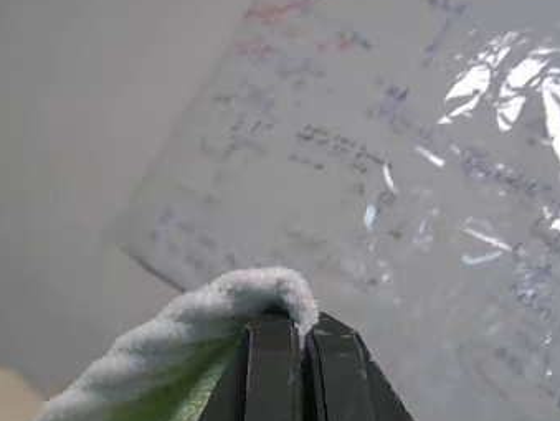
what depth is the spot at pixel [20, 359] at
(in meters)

1.40 meters.

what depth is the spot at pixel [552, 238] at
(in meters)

1.21 meters.

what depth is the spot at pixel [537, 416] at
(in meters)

1.13 meters.

